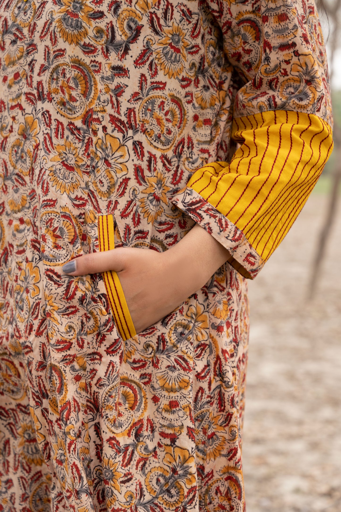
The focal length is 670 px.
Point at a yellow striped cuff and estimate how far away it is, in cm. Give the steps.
Position in the image: (267, 174)
Endpoints: (233, 224), (308, 114)
Apparent size = √((308 - 233)² + (224 - 114)²) = 133 px
Actual size ≈ 14.1 cm
Distance from the camera = focal length · actual size / apparent size = 670 · 14.1 / 133 = 71.0 cm
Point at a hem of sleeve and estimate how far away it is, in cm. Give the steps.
Position in the image: (220, 231)
Endpoints: (180, 190), (259, 271)
Apparent size = √((259 - 180)² + (271 - 190)²) = 113 px
Actual size ≈ 12.0 cm
Distance from the camera = focal length · actual size / apparent size = 670 · 12.0 / 113 = 71.2 cm
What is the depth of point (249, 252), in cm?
71.3
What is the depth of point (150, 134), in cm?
71.5
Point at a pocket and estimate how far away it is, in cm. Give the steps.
Position in the image: (115, 281)
Endpoints: (101, 215), (125, 340)
Apparent size = √((125 - 101)² + (340 - 215)²) = 127 px
Actual size ≈ 13.3 cm
Distance from the camera = focal length · actual size / apparent size = 670 · 13.3 / 127 = 70.2 cm
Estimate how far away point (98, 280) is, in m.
0.69
